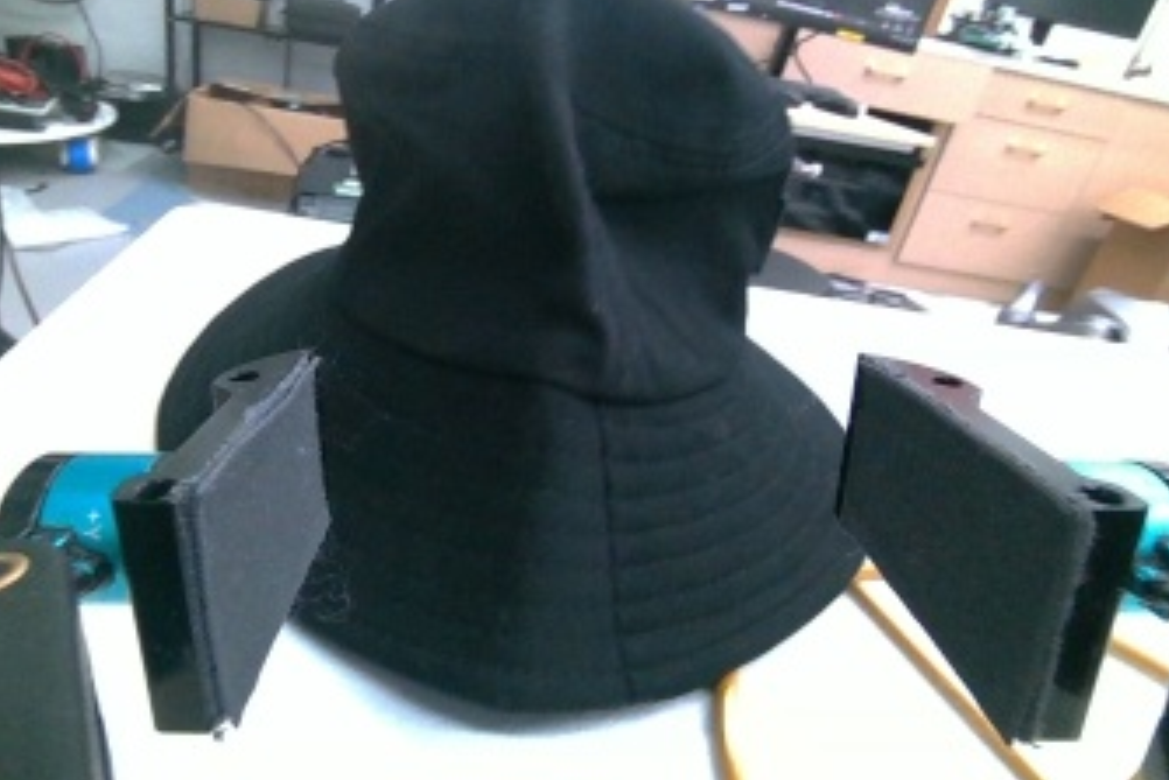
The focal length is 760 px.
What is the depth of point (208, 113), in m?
2.372
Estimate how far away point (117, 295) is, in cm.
33.6
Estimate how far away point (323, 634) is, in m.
0.184
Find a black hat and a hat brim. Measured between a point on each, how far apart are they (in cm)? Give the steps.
Black hat: pixel (579, 452), depth ≈ 17.6 cm
Hat brim: pixel (586, 550), depth ≈ 17.3 cm
Gap across the image ≈ 2.2 cm
Depth gap = 17.6 - 17.3 = 0.3 cm
Straight-line distance = sqrt(gap across the image^2 + depth gap^2) = sqrt(2.2^2 + 0.3^2) = 2.2 cm
